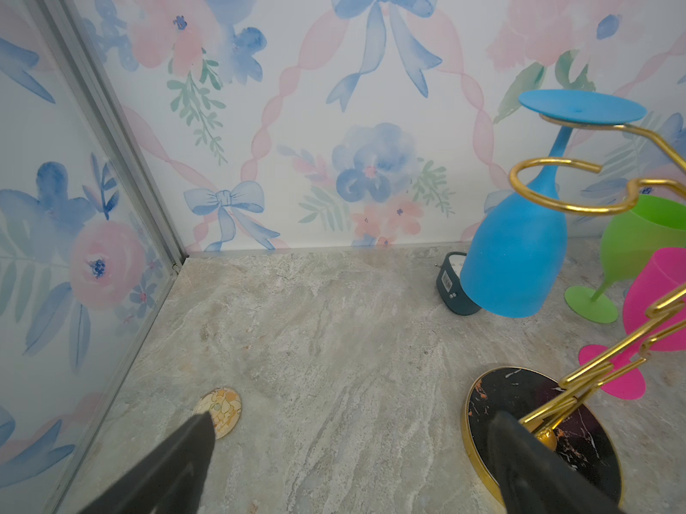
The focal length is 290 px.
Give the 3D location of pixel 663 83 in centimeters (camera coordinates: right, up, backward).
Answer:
(50.9, 25.7, -45.1)

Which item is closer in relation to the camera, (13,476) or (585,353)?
(13,476)

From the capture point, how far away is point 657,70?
17.30 inches

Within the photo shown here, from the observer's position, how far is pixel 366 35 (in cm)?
40.5

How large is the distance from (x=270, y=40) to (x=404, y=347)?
1.453 ft

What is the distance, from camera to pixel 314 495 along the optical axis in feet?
0.958

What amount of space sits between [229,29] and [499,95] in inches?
15.99

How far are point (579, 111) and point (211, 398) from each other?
1.457 feet

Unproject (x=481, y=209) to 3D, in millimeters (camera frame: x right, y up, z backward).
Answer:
(279, 89, -574)

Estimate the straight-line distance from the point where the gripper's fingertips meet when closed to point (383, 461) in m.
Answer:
0.274

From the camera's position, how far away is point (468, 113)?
1.541 feet

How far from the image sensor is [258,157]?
0.497 meters

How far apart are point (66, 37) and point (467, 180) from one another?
60.8 centimetres

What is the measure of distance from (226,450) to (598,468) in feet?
1.303

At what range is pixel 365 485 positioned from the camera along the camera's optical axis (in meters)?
0.297

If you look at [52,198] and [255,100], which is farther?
[255,100]

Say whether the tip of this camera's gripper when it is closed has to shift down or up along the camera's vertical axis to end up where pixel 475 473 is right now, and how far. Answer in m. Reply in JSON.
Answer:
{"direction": "down", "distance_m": 0.165}

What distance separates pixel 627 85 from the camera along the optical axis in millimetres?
452

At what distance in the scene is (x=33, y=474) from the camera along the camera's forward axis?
0.319 meters

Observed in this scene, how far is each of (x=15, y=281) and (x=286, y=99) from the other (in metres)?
0.385

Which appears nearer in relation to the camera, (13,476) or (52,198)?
(13,476)

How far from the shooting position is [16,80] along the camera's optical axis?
0.333m

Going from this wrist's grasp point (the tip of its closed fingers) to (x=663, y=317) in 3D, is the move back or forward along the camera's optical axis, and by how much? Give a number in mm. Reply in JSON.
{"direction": "forward", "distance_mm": 70}

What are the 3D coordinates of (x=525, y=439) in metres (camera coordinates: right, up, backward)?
(0.049, -0.046, -0.075)

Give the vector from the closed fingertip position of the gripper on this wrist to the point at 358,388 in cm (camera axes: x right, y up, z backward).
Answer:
(1.9, -10.8, -28.0)

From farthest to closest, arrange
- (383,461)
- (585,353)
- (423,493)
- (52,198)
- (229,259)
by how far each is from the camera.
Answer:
1. (229,259)
2. (585,353)
3. (52,198)
4. (383,461)
5. (423,493)

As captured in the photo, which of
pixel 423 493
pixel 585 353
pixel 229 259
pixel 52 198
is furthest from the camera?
pixel 229 259
